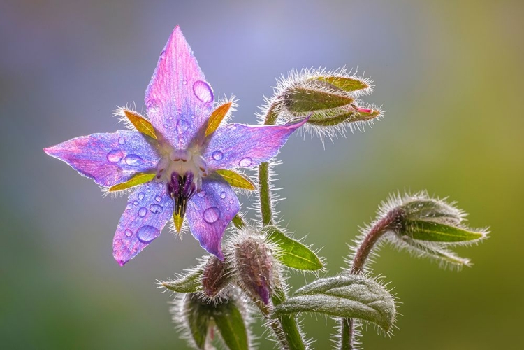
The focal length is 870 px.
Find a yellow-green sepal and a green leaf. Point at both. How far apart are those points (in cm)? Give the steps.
Yellow-green sepal: pixel (133, 181), depth ≈ 8.9 cm
Green leaf: pixel (344, 299), depth ≈ 8.4 cm
Offset in the image plane ≈ 2.4 cm
Depth offset = 8.9 - 8.4 = 0.5 cm
Distance = √(offset in the image plane² + depth offset²) = √(2.4² + 0.5²) = 2.5 cm
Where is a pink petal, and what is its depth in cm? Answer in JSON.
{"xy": [177, 94], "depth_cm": 8.4}
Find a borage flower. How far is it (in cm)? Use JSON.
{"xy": [174, 157], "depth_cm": 8.8}
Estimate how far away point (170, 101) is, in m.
0.09
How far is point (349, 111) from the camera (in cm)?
9.3
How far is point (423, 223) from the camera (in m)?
0.10
